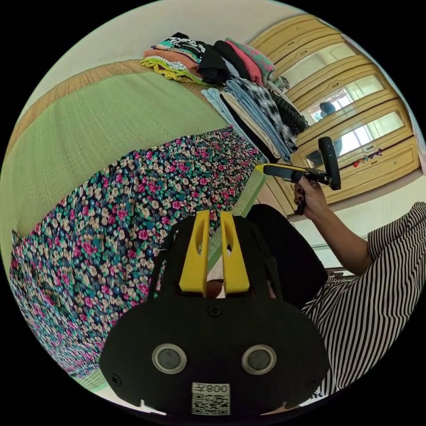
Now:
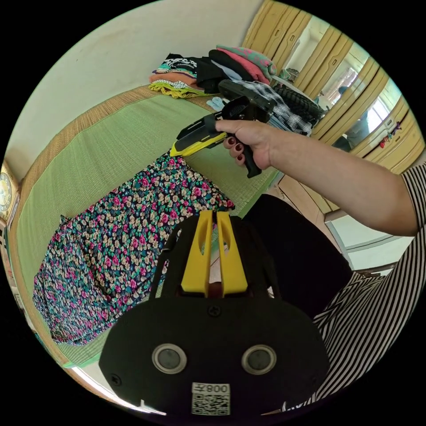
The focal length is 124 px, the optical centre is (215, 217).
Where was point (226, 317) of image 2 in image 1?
on the gripper
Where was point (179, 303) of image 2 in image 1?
on the gripper
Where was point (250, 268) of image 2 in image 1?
on the gripper
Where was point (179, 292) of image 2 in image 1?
on the gripper
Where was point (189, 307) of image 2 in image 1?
on the gripper
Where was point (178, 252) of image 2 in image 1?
on the gripper
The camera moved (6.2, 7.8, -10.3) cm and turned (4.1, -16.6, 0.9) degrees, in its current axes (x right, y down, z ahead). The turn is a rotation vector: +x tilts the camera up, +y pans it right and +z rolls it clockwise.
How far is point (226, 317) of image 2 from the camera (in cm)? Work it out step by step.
Same point in image 1: it moves with the camera, so can't triangulate
Depth by eye: about 4.4 cm
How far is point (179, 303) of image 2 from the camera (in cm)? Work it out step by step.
Same point in image 1: it moves with the camera, so can't triangulate
Depth by eye: about 4.9 cm
